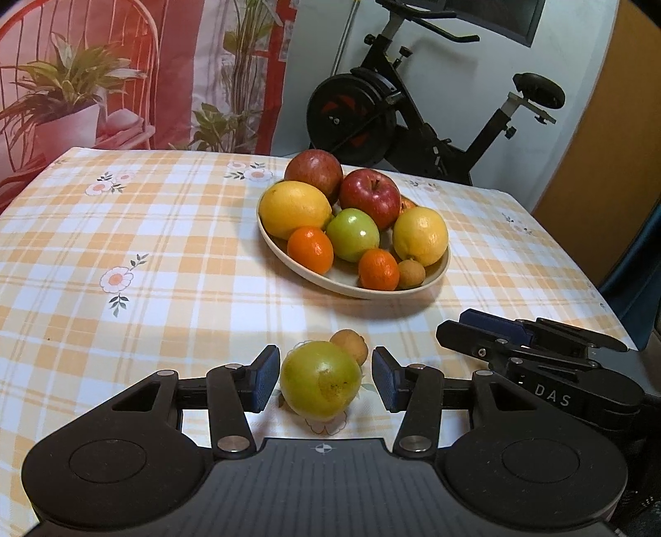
Lowering the maximum range of a depth filter until one of the small mandarin at [308, 245] or the exercise bike at [352, 109] is dropped, which goes first? the exercise bike
If the arm drove the camera straight at either of the green fruit at [320, 375] or the exercise bike at [352, 109] at the same speed, which would leave more time to stop before impact? the exercise bike
